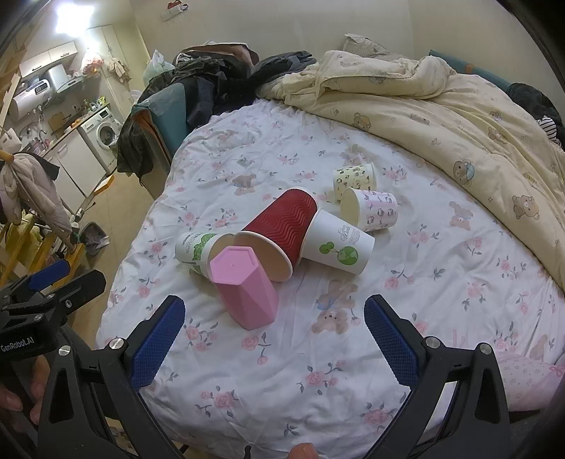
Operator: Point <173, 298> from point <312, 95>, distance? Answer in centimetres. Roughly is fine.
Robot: 68 cm
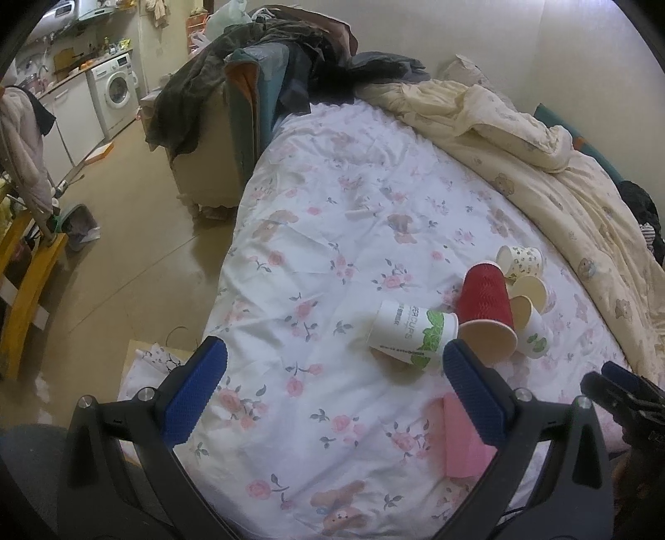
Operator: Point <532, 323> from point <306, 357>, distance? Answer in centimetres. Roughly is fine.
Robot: 28 cm
